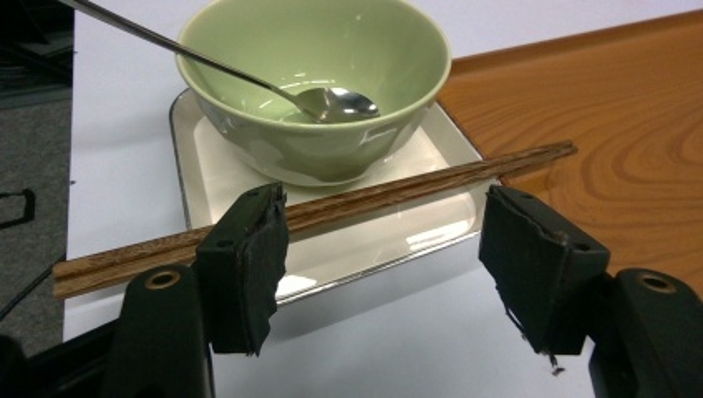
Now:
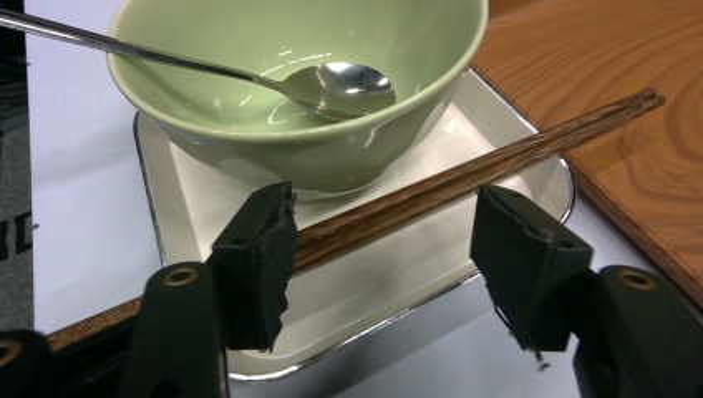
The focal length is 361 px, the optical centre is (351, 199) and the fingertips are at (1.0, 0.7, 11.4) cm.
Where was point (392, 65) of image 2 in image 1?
[380, 96]
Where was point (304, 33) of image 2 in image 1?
[316, 62]
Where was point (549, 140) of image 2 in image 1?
[490, 165]
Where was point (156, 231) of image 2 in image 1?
[182, 193]
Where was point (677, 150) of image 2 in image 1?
[586, 189]
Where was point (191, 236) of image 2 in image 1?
[206, 205]
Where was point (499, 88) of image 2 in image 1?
[462, 126]
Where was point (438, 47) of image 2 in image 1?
[416, 87]
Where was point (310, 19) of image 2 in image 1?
[323, 52]
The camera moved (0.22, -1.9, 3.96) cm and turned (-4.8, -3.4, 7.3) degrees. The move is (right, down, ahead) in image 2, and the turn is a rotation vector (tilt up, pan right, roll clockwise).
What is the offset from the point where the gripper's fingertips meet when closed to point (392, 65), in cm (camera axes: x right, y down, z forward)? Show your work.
In image 1: (380, 96)
Lens distortion: small
Without the rotation = (380, 96) rotated by (4.8, 3.4, -7.3) degrees = (387, 57)
Parallax in y = 57 - 65 = -8 px, too small to triangulate
Depth ~ 16.8 cm
Right of the camera = (x - centre x) * depth / focal length = (392 - 351) * 16.8 / 361 = 1.9 cm
Down from the camera = (y - centre y) * depth / focal length = (65 - 199) * 16.8 / 361 = -6.2 cm
Offset = (right, down, depth) - fingertips = (1.9, -6.2, 16.8) - (1.0, 0.7, 11.4) = (0.9, -6.9, 5.4) cm
If I closed now, would that point be between the fingertips? no
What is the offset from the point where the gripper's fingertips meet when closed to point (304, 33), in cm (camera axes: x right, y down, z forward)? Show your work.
In image 1: (316, 62)
Lens distortion: small
Without the rotation = (316, 62) rotated by (4.8, 3.4, -7.3) degrees = (317, 32)
Parallax in x = 317 - 304 = 13 px
Pixels from centre = 317 - 351 = -34 px
Depth = (focal length * move right - pixels from centre * move ahead) / parallax = (361 * 0.22 - (-34) * 3.96) / 13 = (79.42 - (-134.64)) / 13 = 214.06 / 13 = 16.5 cm
Right of the camera = (x - centre x) * depth / focal length = (304 - 351) * 16.5 / 361 = -2.1 cm
Down from the camera = (y - centre y) * depth / focal length = (33 - 199) * 16.5 / 361 = -7.6 cm
Offset = (right, down, depth) - fingertips = (-2.1, -7.6, 16.5) - (1.0, 0.7, 11.4) = (-3.1, -8.3, 5.1) cm
If I closed now, would that point be between the fingertips? no
